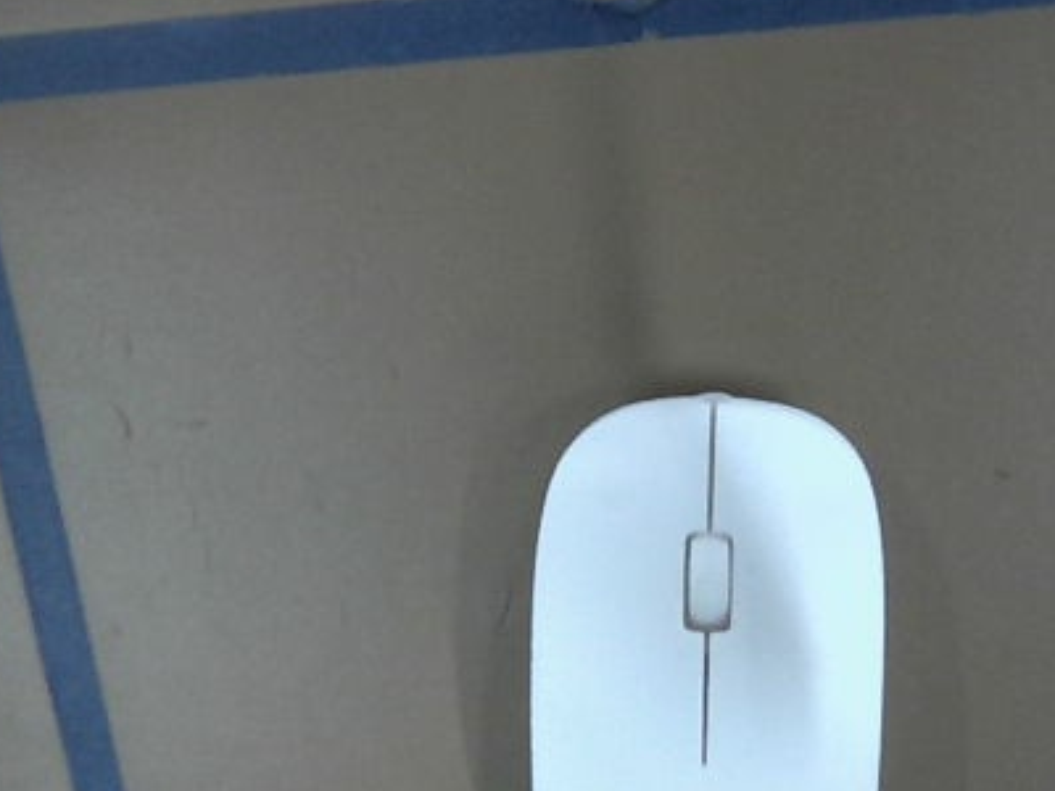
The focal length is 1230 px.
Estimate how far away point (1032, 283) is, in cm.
20.0
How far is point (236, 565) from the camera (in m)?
0.221
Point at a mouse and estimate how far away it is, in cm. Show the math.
Pixel: (710, 531)
Endpoints: (531, 693), (882, 693)
Size in pixels = 882 - 531 = 351 px
Actual size ≈ 5.9 cm
Distance from the camera = focal length × actual size / size in pixels = 1230 × 5.9 / 351 = 20.7 cm
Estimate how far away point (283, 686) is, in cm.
22.8
